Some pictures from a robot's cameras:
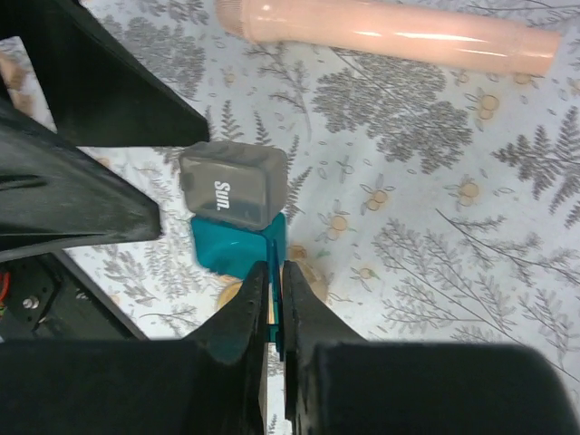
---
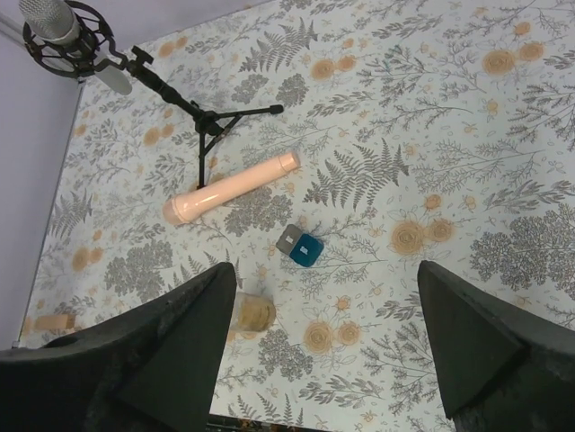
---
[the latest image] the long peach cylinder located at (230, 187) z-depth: 23.8 in
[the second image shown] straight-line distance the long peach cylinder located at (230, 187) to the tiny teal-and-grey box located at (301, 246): 6.1 in
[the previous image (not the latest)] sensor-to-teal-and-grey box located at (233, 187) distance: 5.7 in
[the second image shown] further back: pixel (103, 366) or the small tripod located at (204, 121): The small tripod located at (204, 121)
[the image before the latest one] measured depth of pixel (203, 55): 13.6 in
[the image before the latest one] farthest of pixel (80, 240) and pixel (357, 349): Pixel (80, 240)
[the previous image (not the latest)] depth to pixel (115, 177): 4.5 in
